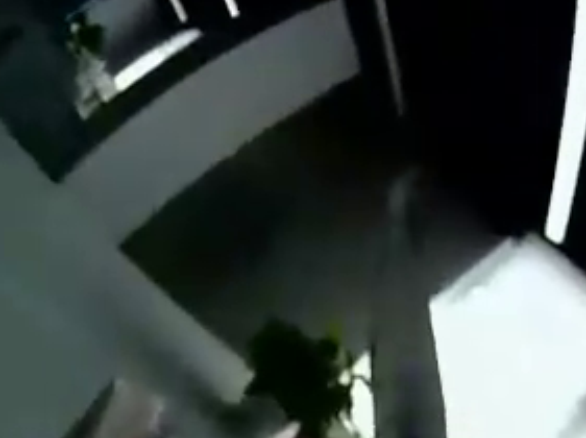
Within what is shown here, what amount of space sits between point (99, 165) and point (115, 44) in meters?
2.94

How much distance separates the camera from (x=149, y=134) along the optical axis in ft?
8.83

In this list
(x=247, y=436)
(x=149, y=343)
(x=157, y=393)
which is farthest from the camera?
(x=247, y=436)

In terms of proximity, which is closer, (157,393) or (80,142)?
(157,393)

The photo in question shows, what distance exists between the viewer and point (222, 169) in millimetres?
3646

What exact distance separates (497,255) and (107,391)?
9.074 ft

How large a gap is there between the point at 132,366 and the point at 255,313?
2124 millimetres

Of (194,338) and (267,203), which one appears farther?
(267,203)

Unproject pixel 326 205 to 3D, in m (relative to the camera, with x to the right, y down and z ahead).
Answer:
(0.237, -0.097, 3.197)

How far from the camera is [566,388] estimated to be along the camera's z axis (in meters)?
1.96

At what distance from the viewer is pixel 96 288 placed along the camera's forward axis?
34.23 inches

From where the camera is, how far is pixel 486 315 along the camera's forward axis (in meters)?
2.40

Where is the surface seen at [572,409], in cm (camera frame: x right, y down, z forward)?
(150.4, 99.3, 187.6)

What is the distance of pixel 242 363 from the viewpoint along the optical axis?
5.692 feet

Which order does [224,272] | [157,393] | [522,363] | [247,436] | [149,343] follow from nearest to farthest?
[157,393] → [149,343] → [247,436] → [522,363] → [224,272]

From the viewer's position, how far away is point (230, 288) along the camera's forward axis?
300.1 centimetres

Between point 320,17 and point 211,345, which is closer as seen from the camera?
point 211,345

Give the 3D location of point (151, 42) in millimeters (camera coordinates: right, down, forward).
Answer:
(-1759, -2139, 4781)

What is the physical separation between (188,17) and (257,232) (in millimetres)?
3211

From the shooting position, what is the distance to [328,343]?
1153 millimetres

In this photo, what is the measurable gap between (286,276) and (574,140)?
1936 millimetres

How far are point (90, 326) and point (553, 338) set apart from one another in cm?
242.0

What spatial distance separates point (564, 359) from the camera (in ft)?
6.78
